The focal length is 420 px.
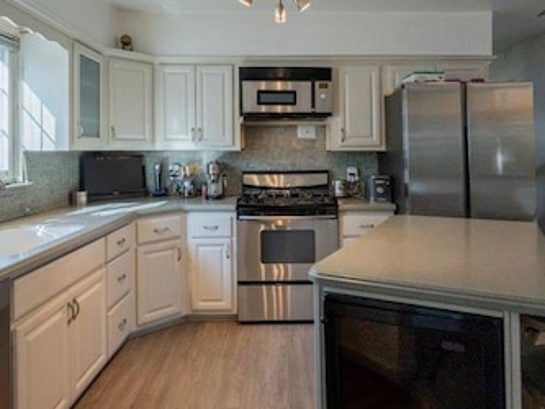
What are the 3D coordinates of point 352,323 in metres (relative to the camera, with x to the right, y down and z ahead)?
(0.24, 0.34, 1.29)

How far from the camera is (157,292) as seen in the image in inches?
125

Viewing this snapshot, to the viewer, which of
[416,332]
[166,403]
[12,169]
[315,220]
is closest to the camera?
[416,332]

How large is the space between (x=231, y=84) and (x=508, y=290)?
2843 millimetres

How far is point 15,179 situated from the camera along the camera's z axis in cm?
277

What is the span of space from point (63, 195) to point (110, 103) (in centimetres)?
78

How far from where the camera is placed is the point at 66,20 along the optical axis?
2.60 metres

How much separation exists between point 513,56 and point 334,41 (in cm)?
267

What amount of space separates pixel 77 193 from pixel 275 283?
66.1 inches

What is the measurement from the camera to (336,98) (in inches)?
140

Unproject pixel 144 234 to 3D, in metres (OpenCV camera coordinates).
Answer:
(-0.90, 0.20, 3.06)

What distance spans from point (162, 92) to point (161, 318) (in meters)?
1.79

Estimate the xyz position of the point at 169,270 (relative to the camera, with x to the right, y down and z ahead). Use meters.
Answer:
(-0.76, 0.47, 3.24)

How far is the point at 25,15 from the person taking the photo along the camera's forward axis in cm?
227

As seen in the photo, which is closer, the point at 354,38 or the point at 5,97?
the point at 5,97

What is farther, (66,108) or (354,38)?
(354,38)

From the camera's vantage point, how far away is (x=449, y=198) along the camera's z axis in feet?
9.89

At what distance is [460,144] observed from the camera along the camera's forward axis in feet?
9.72

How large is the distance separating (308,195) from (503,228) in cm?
191

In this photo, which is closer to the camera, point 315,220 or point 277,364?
point 277,364

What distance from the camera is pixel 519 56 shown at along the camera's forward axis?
461cm

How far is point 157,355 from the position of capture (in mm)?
2877

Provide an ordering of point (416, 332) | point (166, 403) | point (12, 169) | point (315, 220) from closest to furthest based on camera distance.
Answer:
point (416, 332)
point (166, 403)
point (12, 169)
point (315, 220)
